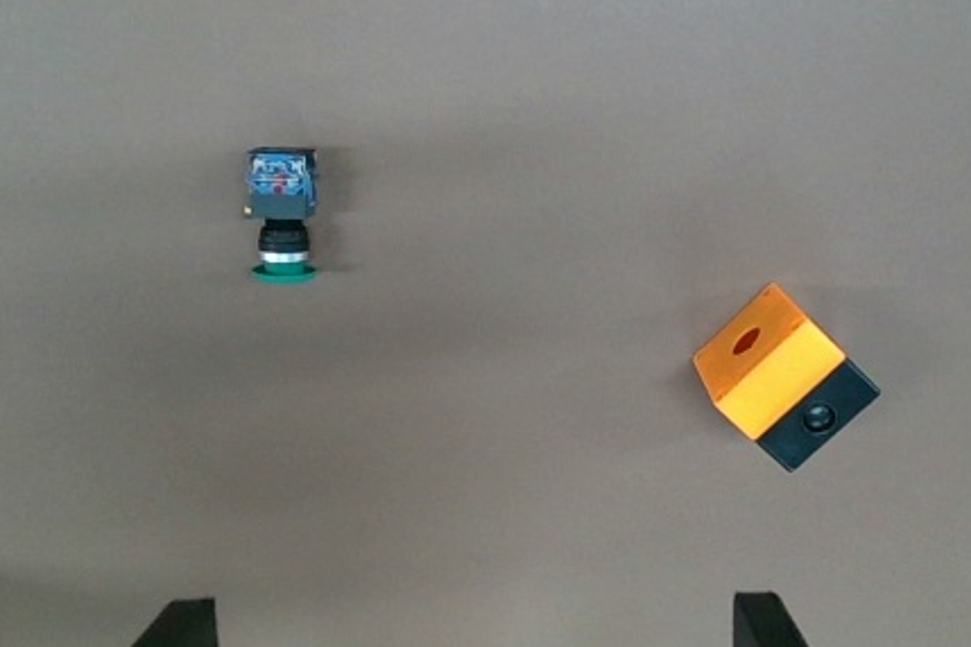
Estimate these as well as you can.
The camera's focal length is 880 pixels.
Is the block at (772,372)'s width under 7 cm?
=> no
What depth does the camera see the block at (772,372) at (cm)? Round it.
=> 49 cm
